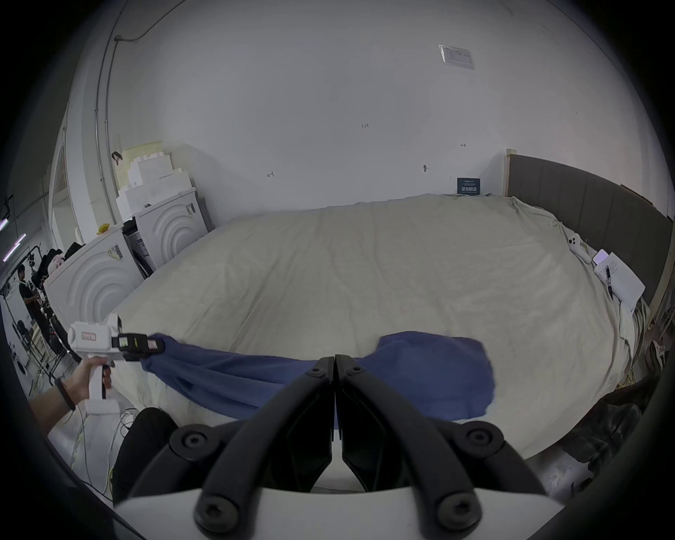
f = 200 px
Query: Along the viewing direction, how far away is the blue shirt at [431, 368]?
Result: Roughly 24.4 cm from the viewpoint.
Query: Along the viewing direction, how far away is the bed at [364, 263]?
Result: Roughly 53.2 cm from the viewpoint.
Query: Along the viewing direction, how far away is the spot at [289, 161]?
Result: Roughly 112.7 cm from the viewpoint.
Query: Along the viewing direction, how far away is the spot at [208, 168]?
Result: Roughly 117.3 cm from the viewpoint.
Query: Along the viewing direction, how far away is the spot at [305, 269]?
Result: Roughly 55.1 cm from the viewpoint.
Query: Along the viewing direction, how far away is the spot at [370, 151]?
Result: Roughly 104.9 cm from the viewpoint.
